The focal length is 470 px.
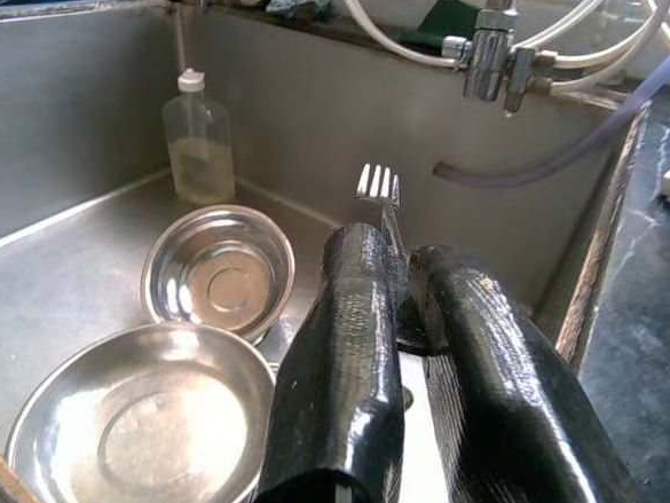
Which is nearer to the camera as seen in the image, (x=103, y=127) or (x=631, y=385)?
(x=631, y=385)

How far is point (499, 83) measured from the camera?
0.29 m

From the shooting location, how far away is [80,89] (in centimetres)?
51.1

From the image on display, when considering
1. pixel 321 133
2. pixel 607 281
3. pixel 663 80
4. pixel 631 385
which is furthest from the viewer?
pixel 321 133

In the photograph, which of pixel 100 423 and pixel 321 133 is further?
pixel 321 133

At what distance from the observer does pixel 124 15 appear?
0.52 m

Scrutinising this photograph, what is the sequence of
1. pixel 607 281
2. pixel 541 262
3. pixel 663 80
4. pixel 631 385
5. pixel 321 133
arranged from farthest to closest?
1. pixel 321 133
2. pixel 541 262
3. pixel 663 80
4. pixel 607 281
5. pixel 631 385

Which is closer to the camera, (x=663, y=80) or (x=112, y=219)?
(x=663, y=80)

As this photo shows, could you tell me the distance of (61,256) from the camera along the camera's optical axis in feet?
1.66

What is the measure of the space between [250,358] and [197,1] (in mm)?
435

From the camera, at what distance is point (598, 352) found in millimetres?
136

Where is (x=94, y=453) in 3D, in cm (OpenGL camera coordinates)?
(-17.7, -14.8, -34.1)

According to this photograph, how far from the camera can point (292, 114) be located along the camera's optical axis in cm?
54.4

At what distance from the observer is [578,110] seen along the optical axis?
1.204 feet

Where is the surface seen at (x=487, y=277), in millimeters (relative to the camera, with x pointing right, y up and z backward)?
(25, -4, -75)

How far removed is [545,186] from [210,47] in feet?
1.39

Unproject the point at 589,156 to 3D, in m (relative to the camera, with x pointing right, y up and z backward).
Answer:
(0.210, 0.079, -0.377)

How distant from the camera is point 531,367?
0.196 feet

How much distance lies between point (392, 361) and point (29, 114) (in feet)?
1.81

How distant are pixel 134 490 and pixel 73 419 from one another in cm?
7.4

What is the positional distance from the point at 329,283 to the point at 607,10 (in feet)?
1.33

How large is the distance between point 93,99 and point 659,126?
55.1cm

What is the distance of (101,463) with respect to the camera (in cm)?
33.7
